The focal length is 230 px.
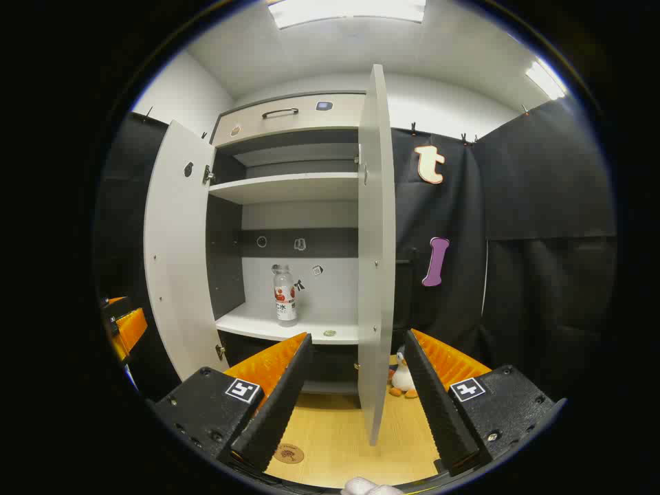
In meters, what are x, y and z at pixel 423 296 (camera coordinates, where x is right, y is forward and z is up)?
(0.526, 1.160, -0.304)

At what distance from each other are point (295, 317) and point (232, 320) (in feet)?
0.800

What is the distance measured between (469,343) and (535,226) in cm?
93.2

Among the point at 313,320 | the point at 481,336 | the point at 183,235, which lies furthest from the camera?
the point at 481,336

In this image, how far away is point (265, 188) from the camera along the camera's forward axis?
60.5 centimetres

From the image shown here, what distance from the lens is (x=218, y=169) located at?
27.30 inches

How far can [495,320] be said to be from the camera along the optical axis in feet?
3.444

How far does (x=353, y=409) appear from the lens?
540mm

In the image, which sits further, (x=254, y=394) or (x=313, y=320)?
(x=313, y=320)

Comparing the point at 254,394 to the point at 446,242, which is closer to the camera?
the point at 254,394

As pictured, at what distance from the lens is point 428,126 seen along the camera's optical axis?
1.211m

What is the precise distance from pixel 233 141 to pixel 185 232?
363 millimetres

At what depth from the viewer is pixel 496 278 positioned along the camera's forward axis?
108.8 centimetres

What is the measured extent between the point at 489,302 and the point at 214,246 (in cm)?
150.4

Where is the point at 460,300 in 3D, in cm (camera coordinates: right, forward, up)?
(78.0, 115.7, -34.7)

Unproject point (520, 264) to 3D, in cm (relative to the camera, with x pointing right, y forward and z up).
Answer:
(105.3, 92.2, -7.3)

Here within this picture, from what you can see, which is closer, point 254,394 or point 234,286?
point 254,394

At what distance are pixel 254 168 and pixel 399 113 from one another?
41.65 inches

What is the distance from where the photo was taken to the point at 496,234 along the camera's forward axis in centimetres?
109.0

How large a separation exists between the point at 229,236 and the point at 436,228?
103.0cm

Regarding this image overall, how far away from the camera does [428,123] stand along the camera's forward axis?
1.213m

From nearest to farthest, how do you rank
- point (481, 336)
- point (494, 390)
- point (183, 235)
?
point (494, 390)
point (183, 235)
point (481, 336)

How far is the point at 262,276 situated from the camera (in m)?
0.879
